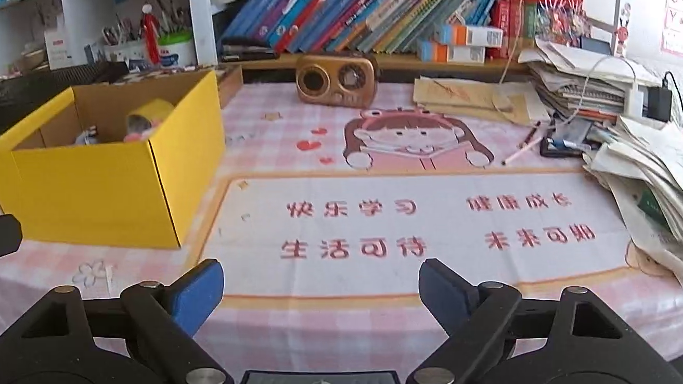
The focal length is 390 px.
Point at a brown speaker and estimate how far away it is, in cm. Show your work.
Pixel: (336, 78)
Endpoints: (294, 80), (377, 82)
Span in pixels = sqrt((377 - 294)**2 + (82 - 80)**2) = 83 px
Actual span ~ 14.1 cm
Distance = focal length * actual span / span in pixels = 390 * 14.1 / 83 = 66.3 cm
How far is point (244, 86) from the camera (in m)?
0.780
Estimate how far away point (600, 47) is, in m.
0.692
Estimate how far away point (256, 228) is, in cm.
38.2
